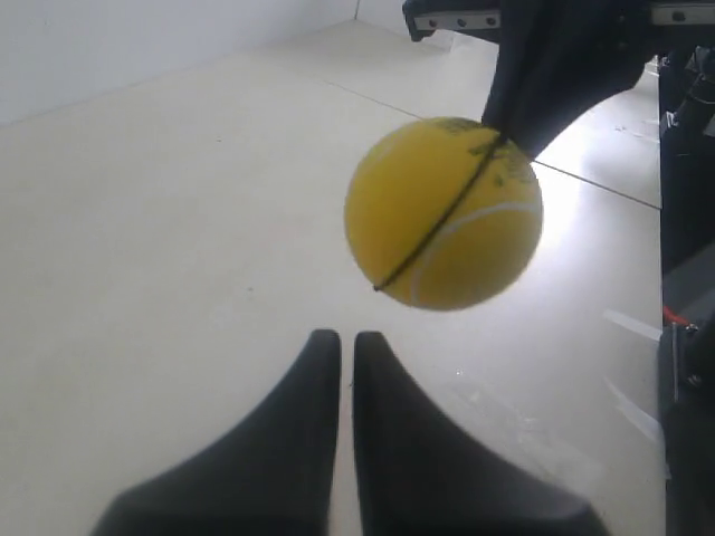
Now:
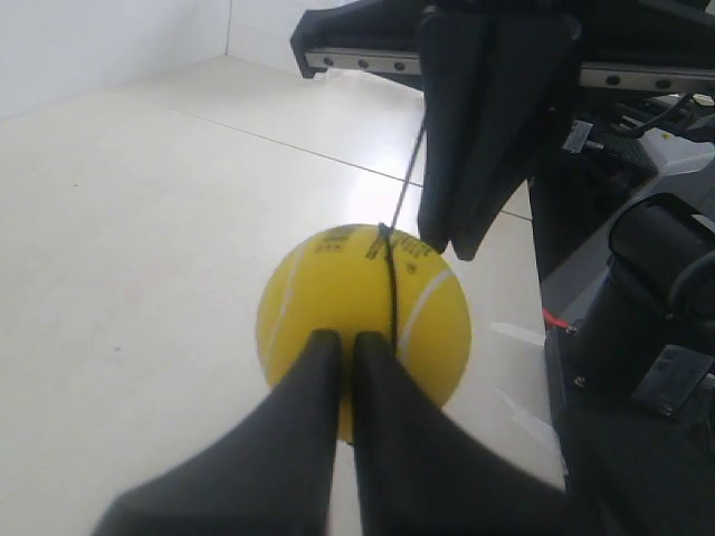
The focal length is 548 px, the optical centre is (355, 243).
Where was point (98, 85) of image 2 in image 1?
[239, 47]
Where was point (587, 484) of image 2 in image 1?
[689, 481]
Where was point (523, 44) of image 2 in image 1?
moved
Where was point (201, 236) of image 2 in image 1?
[324, 197]
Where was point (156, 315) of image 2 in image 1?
[283, 265]
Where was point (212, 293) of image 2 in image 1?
[332, 251]
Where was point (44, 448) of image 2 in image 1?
[190, 367]
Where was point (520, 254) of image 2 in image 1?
[643, 244]
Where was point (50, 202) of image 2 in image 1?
[197, 155]
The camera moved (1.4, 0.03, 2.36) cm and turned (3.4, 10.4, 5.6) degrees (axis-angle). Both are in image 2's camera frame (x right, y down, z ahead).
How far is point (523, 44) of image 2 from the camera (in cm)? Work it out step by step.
Match in image 1: it moved, so can't triangulate
Estimated depth ~ 14.9 cm
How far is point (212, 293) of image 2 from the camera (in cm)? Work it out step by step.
Match in image 1: (332, 251)
Lens distortion: small
Without the rotation = (332, 251) rotated by (-3.4, -10.4, -5.6) degrees = (233, 291)
Parallax in x = 233 - 212 = 21 px
Pixels from centre = 233 - 355 = -122 px
Depth = (focal length * move right - pixels from centre * move ahead) / parallax = (548 * 1.4 - (-122) * 2.36) / 21 = (767.2 - (-287.92)) / 21 = 1055.12 / 21 = 50.2 cm
